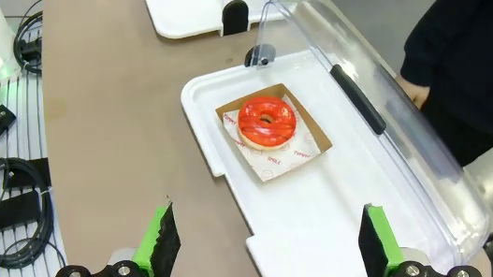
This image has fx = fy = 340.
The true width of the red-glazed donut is 8.9 cm.
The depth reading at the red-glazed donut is 53.2 cm.
